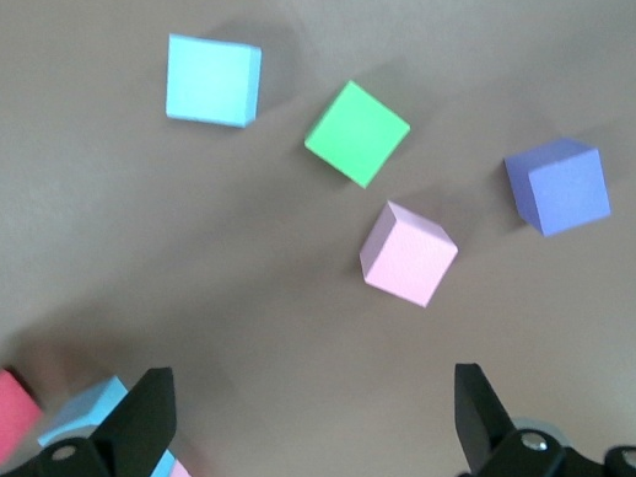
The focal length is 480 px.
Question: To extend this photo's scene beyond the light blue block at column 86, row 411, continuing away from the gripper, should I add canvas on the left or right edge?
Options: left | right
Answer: left

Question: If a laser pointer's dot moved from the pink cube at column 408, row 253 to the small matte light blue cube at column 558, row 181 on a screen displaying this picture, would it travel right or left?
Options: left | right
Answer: right

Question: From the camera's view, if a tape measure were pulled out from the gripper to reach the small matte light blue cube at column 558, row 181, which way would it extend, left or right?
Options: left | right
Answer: right

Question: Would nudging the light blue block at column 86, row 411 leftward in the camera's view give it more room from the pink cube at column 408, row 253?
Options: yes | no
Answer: yes

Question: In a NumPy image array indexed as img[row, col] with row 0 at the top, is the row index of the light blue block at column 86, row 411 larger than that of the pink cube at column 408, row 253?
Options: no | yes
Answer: yes

